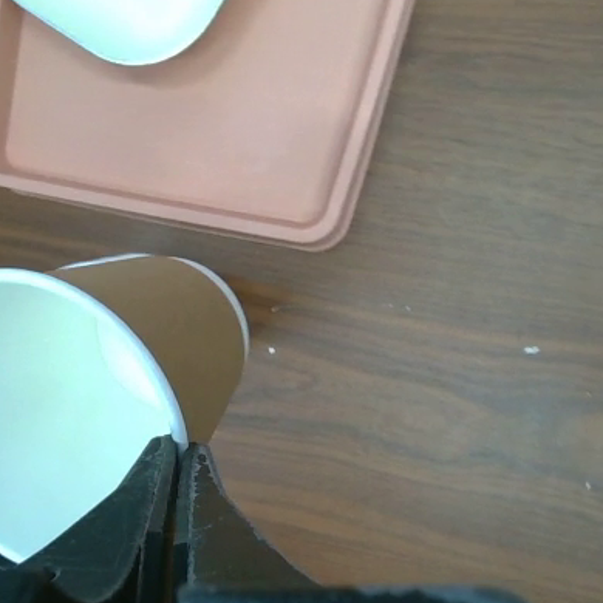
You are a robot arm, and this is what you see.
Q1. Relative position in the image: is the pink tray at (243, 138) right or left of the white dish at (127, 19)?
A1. right

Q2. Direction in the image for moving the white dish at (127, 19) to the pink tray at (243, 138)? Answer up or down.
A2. down

